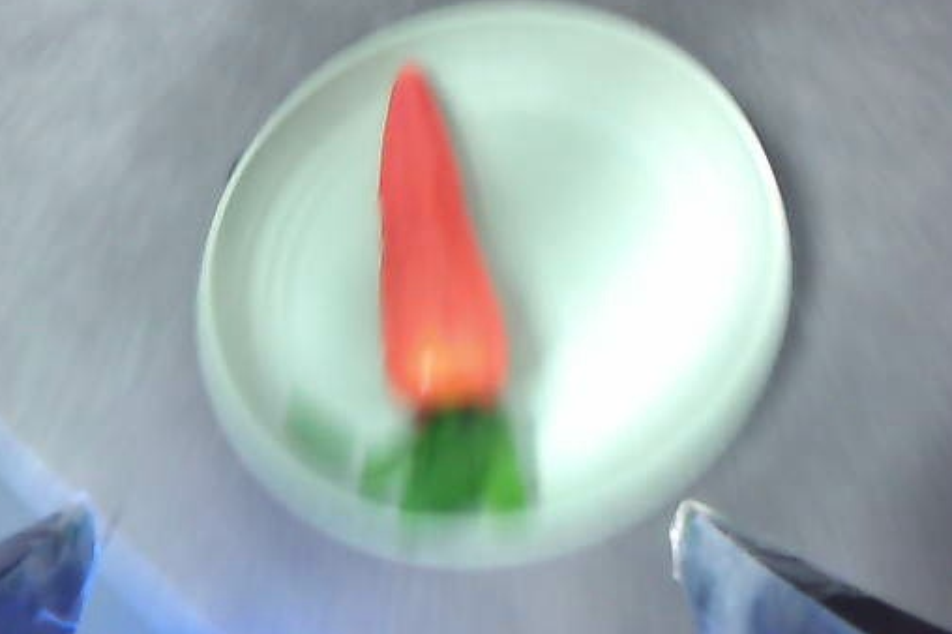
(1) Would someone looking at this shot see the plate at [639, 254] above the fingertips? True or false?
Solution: True.
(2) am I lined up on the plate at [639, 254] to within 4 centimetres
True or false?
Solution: False
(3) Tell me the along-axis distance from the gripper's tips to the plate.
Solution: About 17 centimetres, forward only.
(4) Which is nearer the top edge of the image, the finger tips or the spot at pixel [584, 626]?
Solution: The finger tips are nearer the top of the image than the spot at pixel [584, 626].
